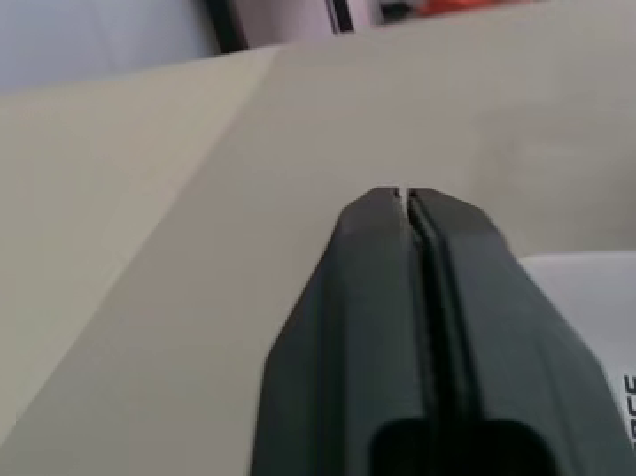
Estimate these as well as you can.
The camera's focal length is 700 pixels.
Of point (x=199, y=138) and point (x=436, y=167), is the latter farther from the camera? Format: JSON
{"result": false}

Point (x=271, y=383) further away than point (x=489, y=133)? Format: JSON
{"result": false}

Which is nearer to us in this shot, point (x=202, y=216) or point (x=457, y=218)? Format: JSON
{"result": "point (x=457, y=218)"}

Could you estimate how far point (x=507, y=154) is from the camera in cm? Format: JSON
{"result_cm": 39.0}

In three-dimensional space, how far apart are point (x=199, y=138) and point (x=202, y=216) in cm? Format: JSON
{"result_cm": 14.3}

